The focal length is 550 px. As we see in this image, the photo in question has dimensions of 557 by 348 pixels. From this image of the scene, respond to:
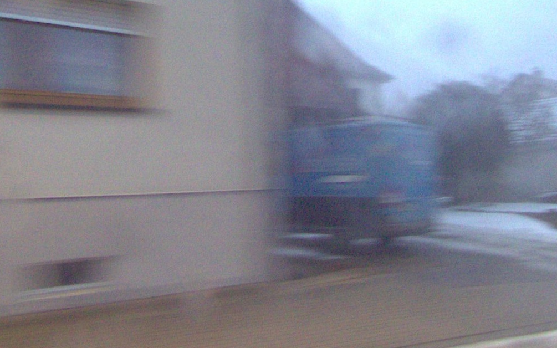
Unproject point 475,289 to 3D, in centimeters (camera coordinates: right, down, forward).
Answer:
(251, 142, 707)

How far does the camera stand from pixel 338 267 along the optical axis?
26.8 ft

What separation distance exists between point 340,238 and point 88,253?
17.1ft

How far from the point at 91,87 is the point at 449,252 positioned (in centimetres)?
698

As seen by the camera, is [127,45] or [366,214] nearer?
[127,45]

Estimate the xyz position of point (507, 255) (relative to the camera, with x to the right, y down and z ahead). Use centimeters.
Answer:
(420, 144, 1022)

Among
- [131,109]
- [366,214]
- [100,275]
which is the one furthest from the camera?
[366,214]

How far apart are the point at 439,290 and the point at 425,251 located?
3529 mm

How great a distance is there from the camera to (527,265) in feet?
29.7

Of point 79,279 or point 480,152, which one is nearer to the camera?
point 79,279

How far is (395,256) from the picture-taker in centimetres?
1001

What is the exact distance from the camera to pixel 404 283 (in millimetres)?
7257

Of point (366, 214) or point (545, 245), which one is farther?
point (545, 245)

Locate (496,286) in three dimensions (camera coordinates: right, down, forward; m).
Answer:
(2.89, 1.44, 7.35)

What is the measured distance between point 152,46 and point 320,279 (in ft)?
13.4

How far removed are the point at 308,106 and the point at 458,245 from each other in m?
7.64

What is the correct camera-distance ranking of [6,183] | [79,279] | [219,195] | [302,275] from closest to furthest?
[6,183] < [219,195] < [79,279] < [302,275]

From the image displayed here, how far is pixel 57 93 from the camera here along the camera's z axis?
5.96m

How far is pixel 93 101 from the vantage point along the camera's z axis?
606cm

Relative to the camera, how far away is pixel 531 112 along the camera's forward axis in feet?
52.9

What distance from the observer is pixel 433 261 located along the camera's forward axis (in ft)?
30.2

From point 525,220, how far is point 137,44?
41.0 ft

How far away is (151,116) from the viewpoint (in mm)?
6226
